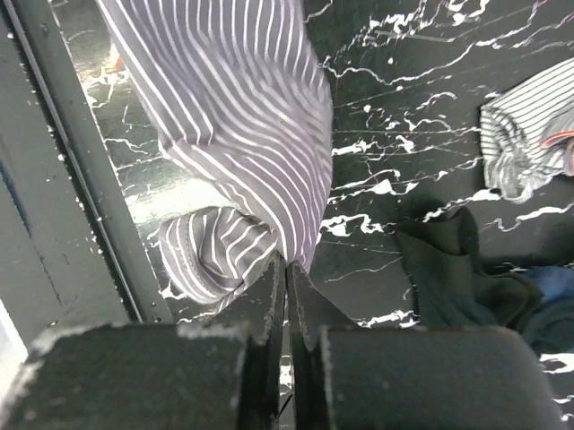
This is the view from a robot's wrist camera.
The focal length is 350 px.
- Find the distance between the spot at <364, 256> and the camera. In cm, please. Digits only.
= 37.3
- Distance of the spot at <482, 126> relative to the spot at <328, 73>? In cm, please. Digits only.
= 16.3
- How far off is the spot at <328, 73> from whoever took this picture? In cm, please. Digits only.
= 33.2
- So how far away from us is the spot at <421, 52> in this picture? In cm, please. Digits only.
= 33.2
- How distant is the spot at <113, 320> from the spot at <364, 256>? In cm, please. Digits only.
= 27.7
- depth of the spot at <468, 133>
In cm, please. Digits only.
= 35.0
